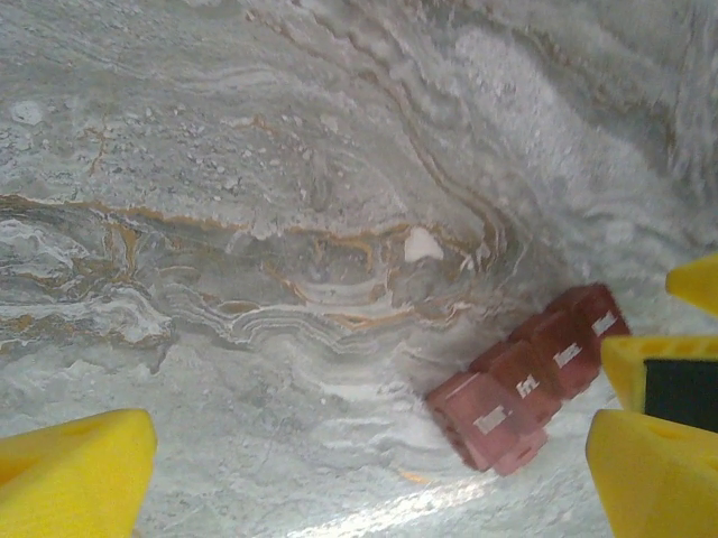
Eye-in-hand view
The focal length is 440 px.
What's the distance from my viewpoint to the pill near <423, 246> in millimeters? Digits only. 225
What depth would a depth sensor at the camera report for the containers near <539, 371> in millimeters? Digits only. 210
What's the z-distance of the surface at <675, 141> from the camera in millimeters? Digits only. 290
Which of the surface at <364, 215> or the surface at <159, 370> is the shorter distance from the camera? surface at <159, 370>
